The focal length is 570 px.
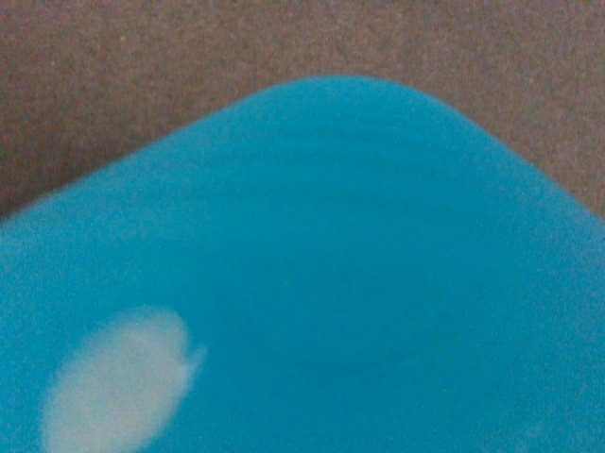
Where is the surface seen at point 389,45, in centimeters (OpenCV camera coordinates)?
(2.4, -5.1, 16.3)

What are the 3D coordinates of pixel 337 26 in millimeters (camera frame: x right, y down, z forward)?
(10, -57, 163)

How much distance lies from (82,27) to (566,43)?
136 millimetres

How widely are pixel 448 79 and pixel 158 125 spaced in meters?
0.083

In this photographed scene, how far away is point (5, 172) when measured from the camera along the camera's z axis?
16.4 cm

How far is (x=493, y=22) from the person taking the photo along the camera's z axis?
0.162 metres

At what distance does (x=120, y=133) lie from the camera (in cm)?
16.4

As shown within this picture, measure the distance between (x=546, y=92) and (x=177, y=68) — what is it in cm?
10.4

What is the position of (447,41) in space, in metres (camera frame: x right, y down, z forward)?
(0.040, -0.052, 0.162)

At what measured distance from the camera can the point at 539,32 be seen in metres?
0.162

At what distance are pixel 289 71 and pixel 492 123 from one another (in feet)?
0.194

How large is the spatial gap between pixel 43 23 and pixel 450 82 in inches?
4.56

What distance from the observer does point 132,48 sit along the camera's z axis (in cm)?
16.4

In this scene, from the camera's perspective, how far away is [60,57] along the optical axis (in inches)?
6.46

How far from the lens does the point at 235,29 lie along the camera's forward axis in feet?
0.535

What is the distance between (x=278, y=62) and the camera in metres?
0.163

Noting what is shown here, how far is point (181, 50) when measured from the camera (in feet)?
0.537
